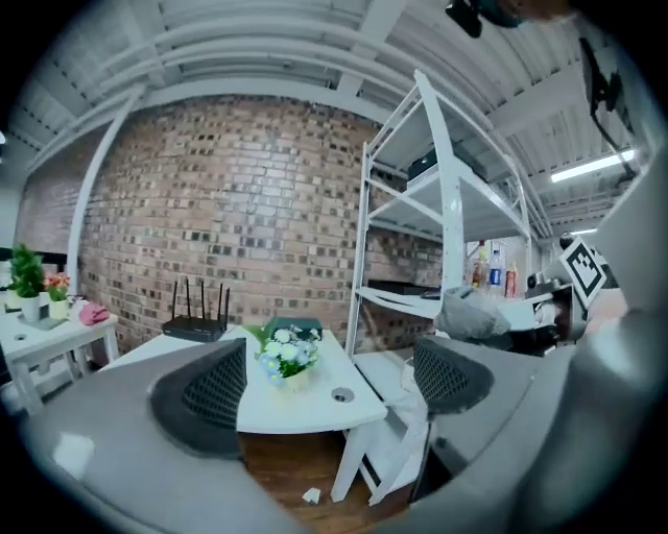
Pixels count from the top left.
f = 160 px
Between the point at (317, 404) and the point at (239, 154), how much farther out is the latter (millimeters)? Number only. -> 442
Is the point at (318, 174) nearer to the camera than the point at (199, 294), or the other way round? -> point at (199, 294)
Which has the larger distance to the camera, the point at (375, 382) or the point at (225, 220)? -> point at (225, 220)
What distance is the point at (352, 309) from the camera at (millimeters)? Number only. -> 864
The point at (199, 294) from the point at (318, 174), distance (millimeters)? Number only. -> 985
